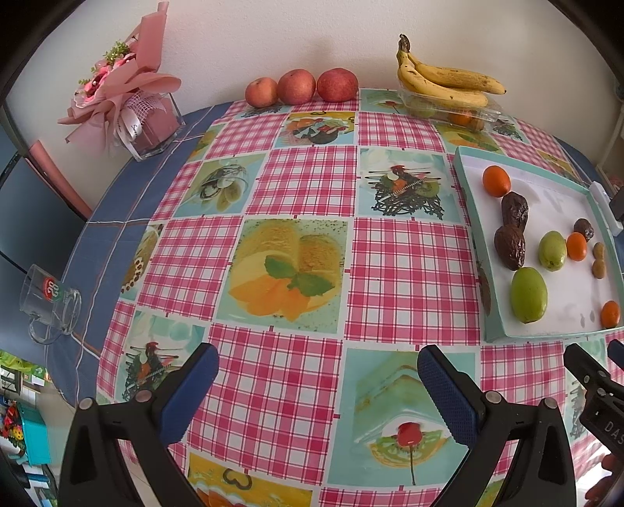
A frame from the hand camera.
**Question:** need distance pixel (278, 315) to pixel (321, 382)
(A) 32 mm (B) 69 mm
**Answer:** B

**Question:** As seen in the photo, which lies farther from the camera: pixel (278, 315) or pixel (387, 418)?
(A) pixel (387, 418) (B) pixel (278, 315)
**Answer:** B

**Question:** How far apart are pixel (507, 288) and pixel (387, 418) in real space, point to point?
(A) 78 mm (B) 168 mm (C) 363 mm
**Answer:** B

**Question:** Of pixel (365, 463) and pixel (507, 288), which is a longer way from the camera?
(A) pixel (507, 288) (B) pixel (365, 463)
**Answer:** A

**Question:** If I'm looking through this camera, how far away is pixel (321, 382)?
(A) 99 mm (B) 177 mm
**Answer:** B

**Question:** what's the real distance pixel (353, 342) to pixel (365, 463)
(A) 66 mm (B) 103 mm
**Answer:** B

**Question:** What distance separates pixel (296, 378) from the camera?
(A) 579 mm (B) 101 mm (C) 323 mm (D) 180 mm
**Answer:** D

